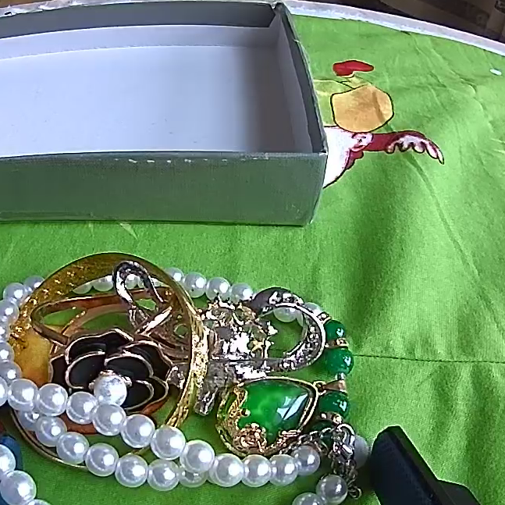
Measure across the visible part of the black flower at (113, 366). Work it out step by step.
Physical size ~ 2.6 cm
Edges: (65, 350), (168, 385)
Size in pixels = sqrt((168 - 65)**2 + (385 - 350)**2) = 109 px
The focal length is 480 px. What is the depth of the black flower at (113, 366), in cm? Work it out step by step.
Distance from the camera = focal length * physical size / size in pixels = 480 * 2.6 / 109 = 11.4 cm
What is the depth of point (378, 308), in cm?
14.5
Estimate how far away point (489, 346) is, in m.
0.135
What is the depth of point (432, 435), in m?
0.120
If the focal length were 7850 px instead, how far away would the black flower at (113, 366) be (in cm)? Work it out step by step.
Distance from the camera = focal length * physical size / size in pixels = 7850 * 2.6 / 109 = 187.2 cm
